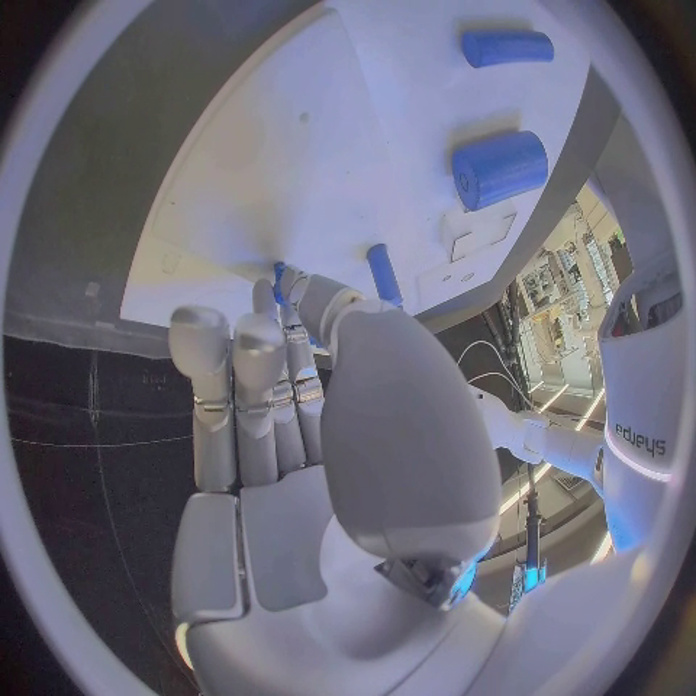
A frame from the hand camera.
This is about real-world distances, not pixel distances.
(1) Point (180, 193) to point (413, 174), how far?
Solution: Roughly 13.3 centimetres.
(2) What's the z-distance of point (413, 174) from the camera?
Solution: Roughly 10.1 centimetres.
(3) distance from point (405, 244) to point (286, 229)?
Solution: Roughly 10.7 centimetres.
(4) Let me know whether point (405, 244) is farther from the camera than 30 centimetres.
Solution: No.
